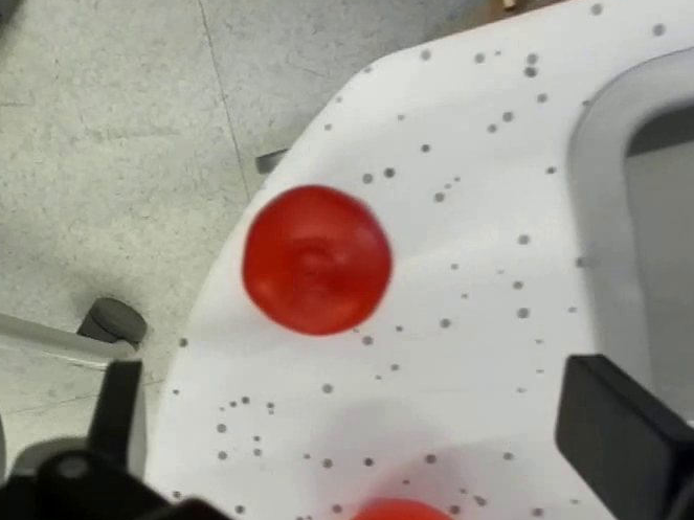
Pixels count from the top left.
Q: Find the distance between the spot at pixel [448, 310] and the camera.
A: Close to 0.243 m.
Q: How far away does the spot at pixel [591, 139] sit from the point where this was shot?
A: Approximately 0.232 m.
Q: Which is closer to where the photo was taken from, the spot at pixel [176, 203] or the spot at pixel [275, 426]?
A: The spot at pixel [275, 426] sits closer.
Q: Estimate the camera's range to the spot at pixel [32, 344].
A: Its depth is about 0.679 m.
